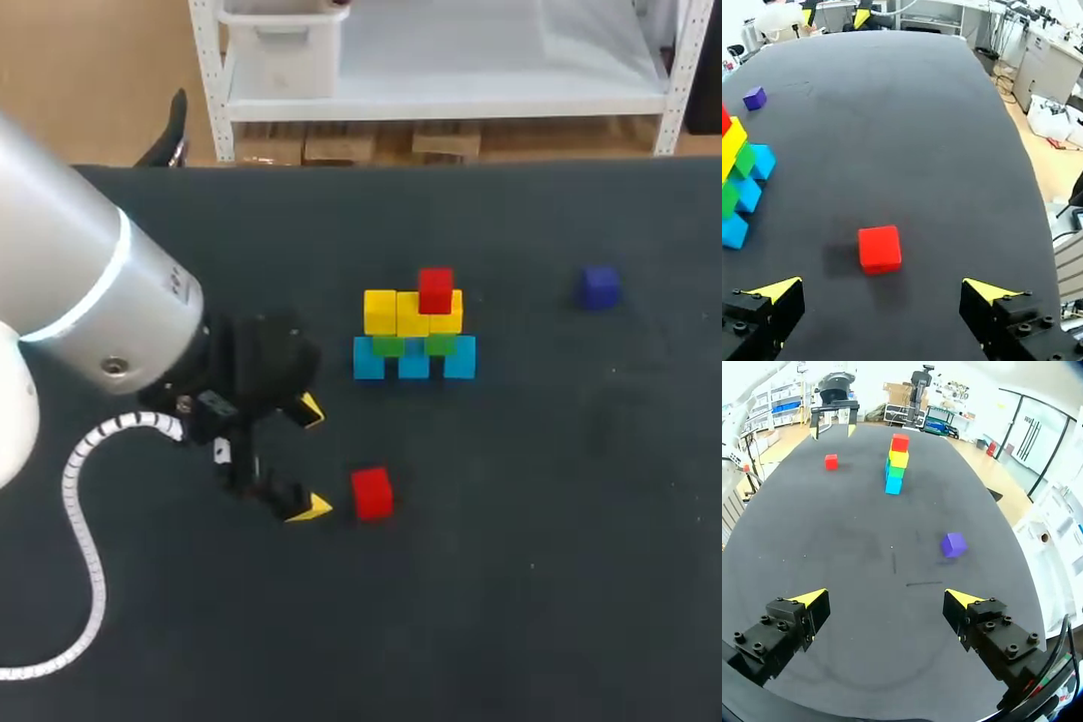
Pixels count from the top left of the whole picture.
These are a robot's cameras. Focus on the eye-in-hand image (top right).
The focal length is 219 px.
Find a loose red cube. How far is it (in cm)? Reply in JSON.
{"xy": [880, 247], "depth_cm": 16.4}
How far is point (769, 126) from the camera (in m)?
0.294
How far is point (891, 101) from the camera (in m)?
0.307
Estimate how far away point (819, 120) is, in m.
0.291
